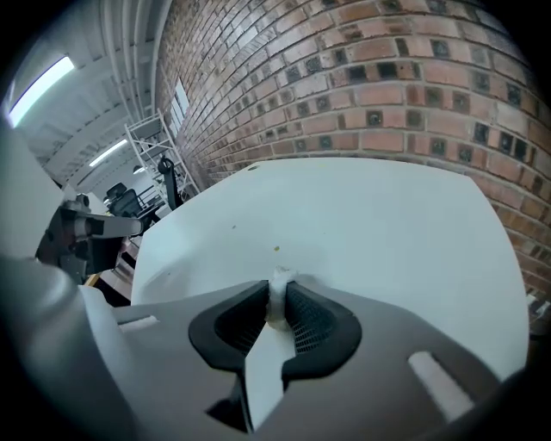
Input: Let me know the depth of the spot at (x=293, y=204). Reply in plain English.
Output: Approximately 218 millimetres.
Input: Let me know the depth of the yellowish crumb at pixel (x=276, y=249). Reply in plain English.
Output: Approximately 151 millimetres.
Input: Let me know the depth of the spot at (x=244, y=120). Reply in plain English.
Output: Approximately 526 millimetres.
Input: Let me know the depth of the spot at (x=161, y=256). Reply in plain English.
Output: Approximately 206 millimetres.
